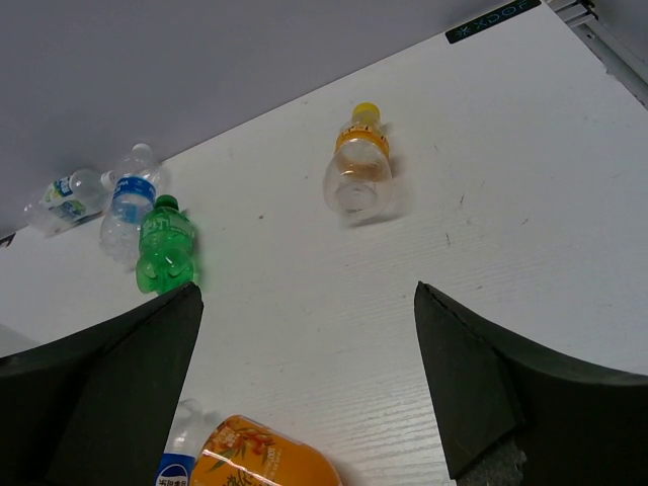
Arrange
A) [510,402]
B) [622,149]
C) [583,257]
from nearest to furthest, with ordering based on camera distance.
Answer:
[510,402]
[583,257]
[622,149]

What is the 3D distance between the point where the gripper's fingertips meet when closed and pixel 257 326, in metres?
0.258

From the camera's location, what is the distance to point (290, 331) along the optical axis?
37.3cm

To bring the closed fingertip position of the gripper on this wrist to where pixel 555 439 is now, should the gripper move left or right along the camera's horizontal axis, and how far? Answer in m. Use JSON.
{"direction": "right", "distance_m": 0.043}

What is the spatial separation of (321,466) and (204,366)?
0.186 metres

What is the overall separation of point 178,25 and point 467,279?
1.556 feet

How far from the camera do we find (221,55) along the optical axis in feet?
1.769

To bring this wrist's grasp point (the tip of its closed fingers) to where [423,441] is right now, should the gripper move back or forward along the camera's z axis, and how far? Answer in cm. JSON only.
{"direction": "forward", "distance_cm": 12.4}

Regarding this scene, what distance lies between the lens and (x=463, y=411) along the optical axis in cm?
10.0

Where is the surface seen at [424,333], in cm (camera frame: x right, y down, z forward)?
(3.5, 2.9, 13.7)

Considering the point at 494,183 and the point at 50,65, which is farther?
the point at 50,65

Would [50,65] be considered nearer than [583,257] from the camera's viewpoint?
No

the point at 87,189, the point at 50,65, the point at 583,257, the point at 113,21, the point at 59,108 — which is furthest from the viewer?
the point at 87,189

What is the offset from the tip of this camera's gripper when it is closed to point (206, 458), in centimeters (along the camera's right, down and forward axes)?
(-7.0, 11.9, 10.5)

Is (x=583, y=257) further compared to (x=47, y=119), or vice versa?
(x=47, y=119)

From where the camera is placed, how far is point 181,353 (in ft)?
0.422

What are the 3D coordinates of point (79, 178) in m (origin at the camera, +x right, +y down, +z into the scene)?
(-0.402, -0.116, 0.644)

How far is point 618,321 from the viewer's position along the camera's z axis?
261 mm

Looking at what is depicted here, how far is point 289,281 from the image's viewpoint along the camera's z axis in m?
0.408

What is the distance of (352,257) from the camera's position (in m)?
0.388

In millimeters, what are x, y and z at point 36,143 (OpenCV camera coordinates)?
(-468, -172, 638)

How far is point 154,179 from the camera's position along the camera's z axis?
64.3 cm

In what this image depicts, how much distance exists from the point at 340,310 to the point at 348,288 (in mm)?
23

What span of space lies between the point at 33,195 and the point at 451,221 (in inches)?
29.63

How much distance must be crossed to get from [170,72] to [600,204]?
0.543 m

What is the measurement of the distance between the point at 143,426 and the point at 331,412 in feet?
0.765

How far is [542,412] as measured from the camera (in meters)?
0.064
